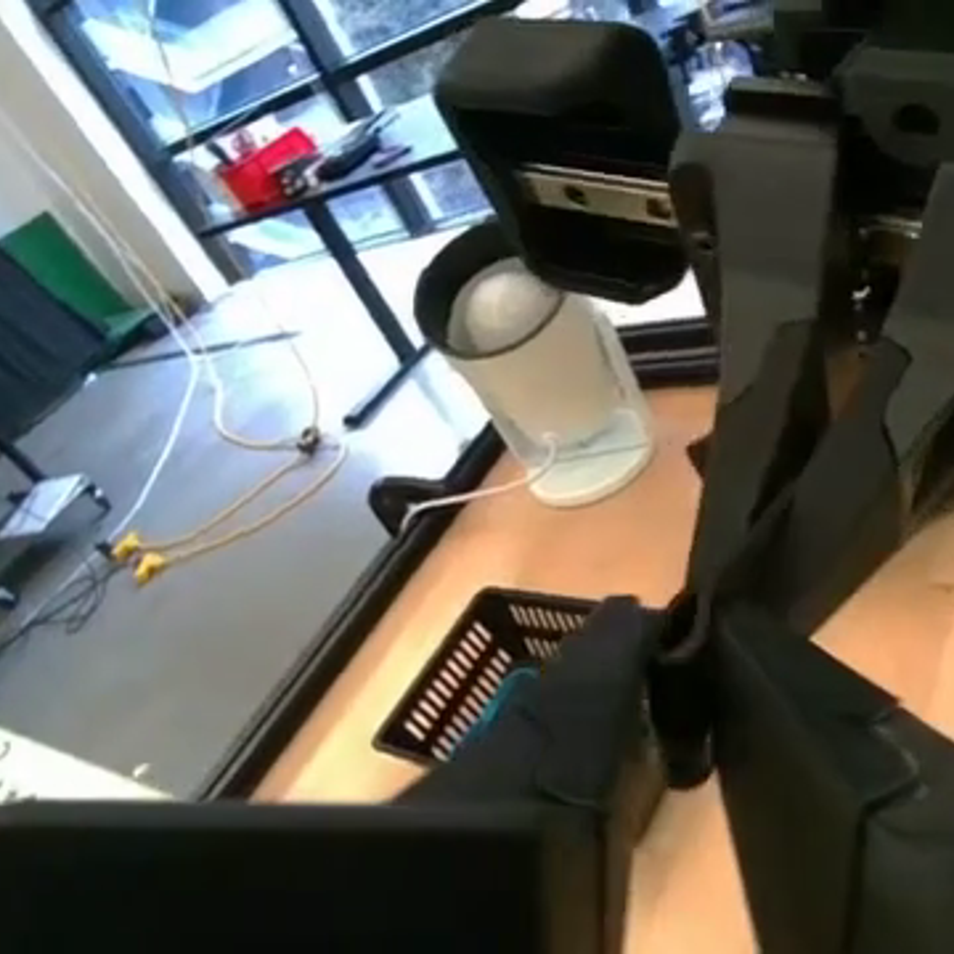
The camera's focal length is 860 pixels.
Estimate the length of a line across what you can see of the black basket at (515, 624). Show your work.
True span ≈ 11.8 cm
Opposite edges: (388, 752), (546, 594)
Span in pixels = √((546 − 388)² + (752 − 594)²) = 223 px
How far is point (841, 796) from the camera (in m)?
0.062
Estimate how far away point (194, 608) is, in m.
2.516
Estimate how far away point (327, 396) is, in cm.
338.3
